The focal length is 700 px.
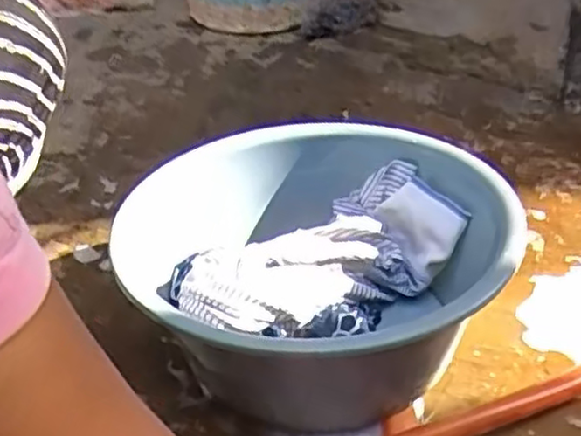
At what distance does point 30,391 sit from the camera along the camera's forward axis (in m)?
0.192

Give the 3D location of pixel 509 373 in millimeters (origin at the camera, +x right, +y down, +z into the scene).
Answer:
(205, 146, 657)

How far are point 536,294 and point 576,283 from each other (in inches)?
2.04

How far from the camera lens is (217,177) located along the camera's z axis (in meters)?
0.771

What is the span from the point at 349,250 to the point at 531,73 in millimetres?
535

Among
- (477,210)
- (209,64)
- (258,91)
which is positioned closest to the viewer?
(477,210)

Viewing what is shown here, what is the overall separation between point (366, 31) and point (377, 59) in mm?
89

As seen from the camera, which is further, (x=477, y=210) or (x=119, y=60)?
(x=119, y=60)

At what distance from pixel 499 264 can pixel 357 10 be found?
0.757 meters

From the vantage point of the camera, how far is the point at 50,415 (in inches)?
7.68

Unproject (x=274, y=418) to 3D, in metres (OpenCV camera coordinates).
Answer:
(-0.013, 0.168, 0.581)

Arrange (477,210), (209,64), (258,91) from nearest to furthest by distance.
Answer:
(477,210), (258,91), (209,64)

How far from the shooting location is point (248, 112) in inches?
39.31

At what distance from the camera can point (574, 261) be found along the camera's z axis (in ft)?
2.650

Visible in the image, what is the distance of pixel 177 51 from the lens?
3.801 feet

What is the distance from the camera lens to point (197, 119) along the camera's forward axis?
1020mm

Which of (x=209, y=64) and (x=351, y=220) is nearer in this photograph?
(x=351, y=220)

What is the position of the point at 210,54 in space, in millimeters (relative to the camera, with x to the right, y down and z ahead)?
(-130, -264, 1137)

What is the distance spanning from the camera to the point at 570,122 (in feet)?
3.343

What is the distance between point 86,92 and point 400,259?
0.647 meters

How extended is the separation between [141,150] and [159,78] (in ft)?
0.590

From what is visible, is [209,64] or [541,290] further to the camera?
[209,64]

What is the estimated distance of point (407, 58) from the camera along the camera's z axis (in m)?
1.084
